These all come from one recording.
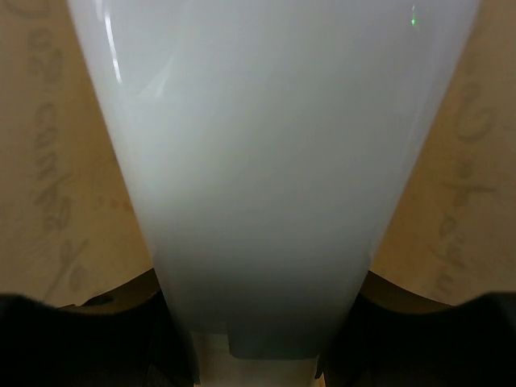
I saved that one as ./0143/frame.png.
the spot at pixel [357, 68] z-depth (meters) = 0.044
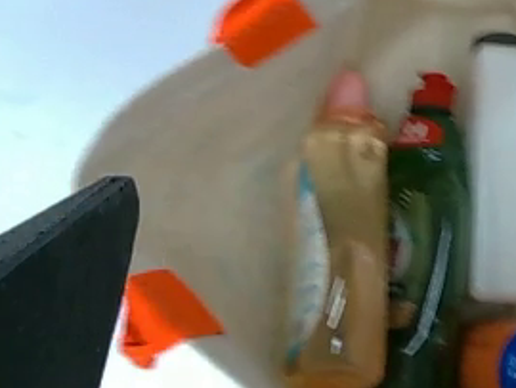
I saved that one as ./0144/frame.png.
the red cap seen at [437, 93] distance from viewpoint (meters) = 0.467
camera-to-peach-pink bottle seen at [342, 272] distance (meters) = 0.426
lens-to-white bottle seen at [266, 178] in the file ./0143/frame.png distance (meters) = 0.053
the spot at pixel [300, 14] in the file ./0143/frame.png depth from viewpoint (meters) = 0.040
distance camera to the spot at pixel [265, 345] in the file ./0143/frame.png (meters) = 0.082
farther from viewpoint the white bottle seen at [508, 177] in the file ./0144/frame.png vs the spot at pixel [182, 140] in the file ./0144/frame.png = white bottle seen at [508, 177] in the file ./0144/frame.png
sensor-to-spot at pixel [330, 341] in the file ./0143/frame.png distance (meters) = 0.089
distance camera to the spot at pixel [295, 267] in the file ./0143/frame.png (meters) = 0.065
